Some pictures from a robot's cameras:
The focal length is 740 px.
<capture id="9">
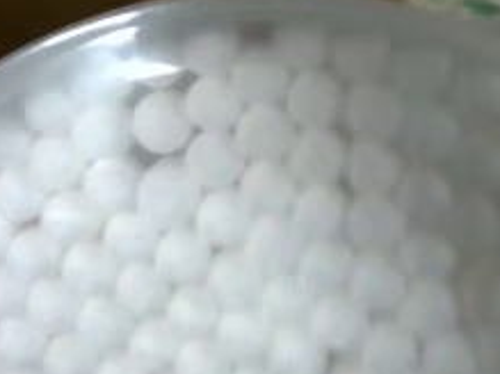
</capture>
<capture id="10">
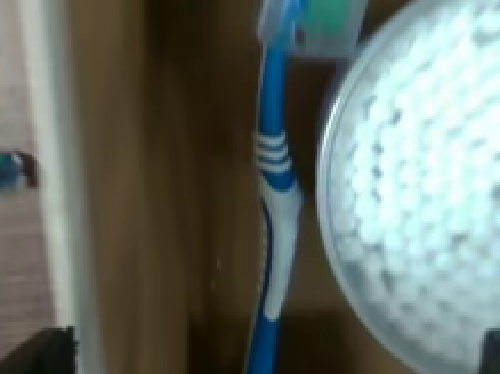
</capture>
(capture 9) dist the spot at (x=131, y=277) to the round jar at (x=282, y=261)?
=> 0.5 in
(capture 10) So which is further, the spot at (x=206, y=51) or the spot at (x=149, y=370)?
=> The spot at (x=206, y=51)
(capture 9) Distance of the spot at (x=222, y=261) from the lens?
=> 2.6 in
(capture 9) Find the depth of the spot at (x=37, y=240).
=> 2.6 in
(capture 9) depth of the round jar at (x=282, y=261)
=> 2.6 in
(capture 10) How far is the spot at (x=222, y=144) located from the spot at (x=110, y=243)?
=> 3.1 in
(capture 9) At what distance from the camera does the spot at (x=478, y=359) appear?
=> 2.6 in
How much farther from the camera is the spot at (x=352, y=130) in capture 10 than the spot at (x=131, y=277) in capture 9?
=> 2.7 in
